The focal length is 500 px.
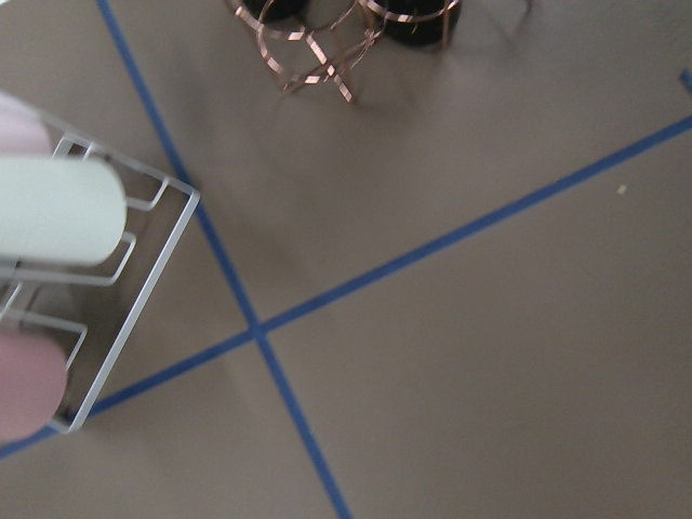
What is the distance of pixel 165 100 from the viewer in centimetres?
43.8

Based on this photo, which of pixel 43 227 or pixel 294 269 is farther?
pixel 294 269

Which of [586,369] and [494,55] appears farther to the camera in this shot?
[494,55]

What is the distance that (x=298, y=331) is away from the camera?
40.2 centimetres

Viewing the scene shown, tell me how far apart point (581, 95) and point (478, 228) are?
0.442 feet

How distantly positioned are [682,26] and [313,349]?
1.285ft

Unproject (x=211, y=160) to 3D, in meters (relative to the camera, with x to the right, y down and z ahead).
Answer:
(-0.115, -0.086, 0.427)

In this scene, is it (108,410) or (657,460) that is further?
(108,410)

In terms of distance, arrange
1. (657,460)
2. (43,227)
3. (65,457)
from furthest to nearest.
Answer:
(65,457)
(657,460)
(43,227)

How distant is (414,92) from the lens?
16.34 inches

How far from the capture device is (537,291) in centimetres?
38.6

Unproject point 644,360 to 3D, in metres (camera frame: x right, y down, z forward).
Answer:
(0.221, 0.073, 0.372)

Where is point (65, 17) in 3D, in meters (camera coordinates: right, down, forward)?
(-0.258, -0.225, 0.459)

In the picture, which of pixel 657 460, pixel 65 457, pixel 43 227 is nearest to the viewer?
pixel 43 227

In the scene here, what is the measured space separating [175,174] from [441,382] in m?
0.28

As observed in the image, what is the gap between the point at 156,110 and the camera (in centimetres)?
43.8

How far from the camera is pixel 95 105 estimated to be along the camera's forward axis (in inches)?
17.49

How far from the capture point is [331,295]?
0.40 meters

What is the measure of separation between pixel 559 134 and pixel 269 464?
13.61 inches

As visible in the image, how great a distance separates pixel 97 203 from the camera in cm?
31.8

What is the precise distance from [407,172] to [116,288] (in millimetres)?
260

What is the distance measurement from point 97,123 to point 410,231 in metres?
0.29

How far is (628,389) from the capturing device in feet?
1.22
